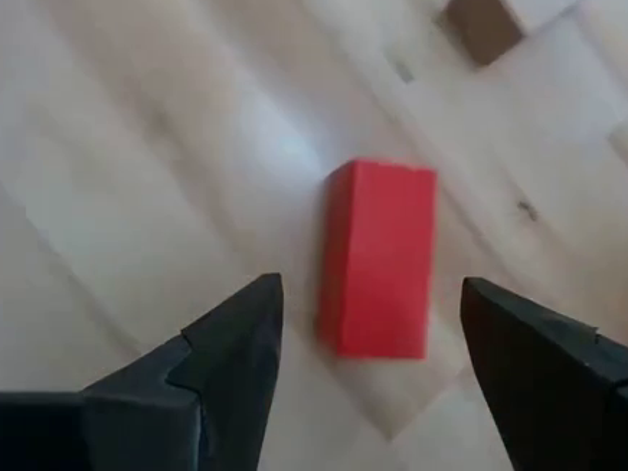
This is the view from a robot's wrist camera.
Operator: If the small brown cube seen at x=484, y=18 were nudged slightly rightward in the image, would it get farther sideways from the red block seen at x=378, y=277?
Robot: yes
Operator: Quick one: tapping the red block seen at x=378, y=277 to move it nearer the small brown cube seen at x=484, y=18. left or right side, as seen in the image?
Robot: left
